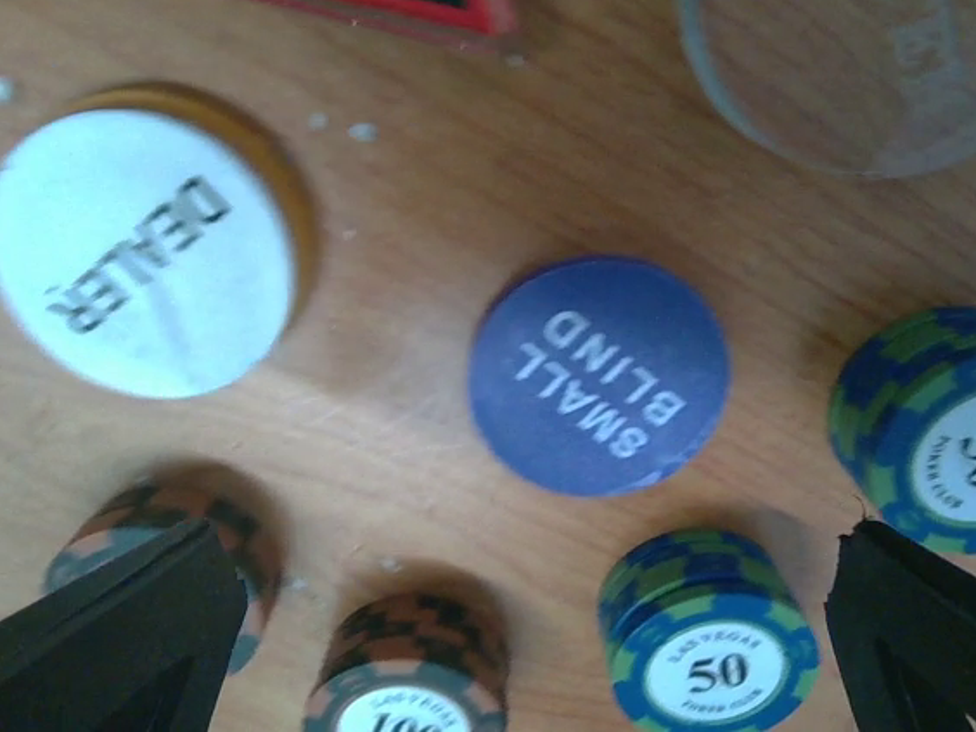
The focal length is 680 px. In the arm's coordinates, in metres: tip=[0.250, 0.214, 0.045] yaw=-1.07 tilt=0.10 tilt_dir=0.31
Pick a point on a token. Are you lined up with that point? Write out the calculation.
Token: pixel (601, 367)
Where the gripper would land: (529, 443)
Gap right in the image: about 0.013 m
Gap up in the image: about 0.015 m
Image right, in the arm's axes = (cos(yaw), sin(yaw)) = (cos(-1.07), sin(-1.07)) = (0.480, -0.877)
Image up, in the arm's axes = (-sin(yaw), cos(yaw)) = (0.877, 0.480)
Move = gap right * image right + gap up * image up = 0.013 * (0.480, -0.877) + 0.015 * (0.877, 0.480) = (0.019, -0.004) m
Goal = tip + move = (0.250, 0.214) + (0.019, -0.004) = (0.269, 0.210) m
Distance to move = sqrt(0.019^2 + (-0.004)^2) = 0.019 m
Lined up (within 0.02 m)? 0.019 < 0.02, so yes
